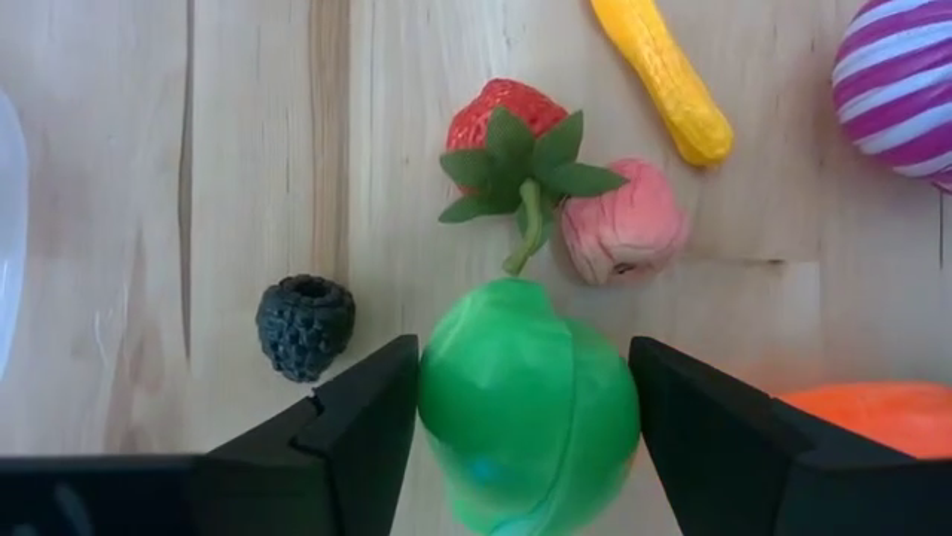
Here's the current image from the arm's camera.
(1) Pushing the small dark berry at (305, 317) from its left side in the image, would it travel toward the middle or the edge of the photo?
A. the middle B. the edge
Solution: A
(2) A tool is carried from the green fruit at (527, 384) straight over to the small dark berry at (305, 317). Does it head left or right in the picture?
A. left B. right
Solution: A
